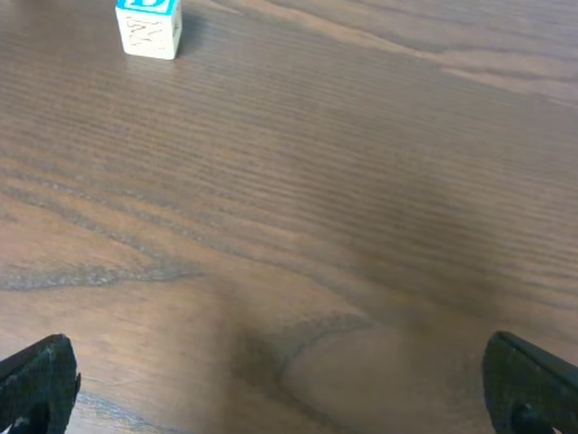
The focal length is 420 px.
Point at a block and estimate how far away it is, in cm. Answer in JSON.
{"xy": [149, 5], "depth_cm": 22.3}
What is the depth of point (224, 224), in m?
0.204
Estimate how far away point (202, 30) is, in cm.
26.4
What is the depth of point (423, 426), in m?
0.173
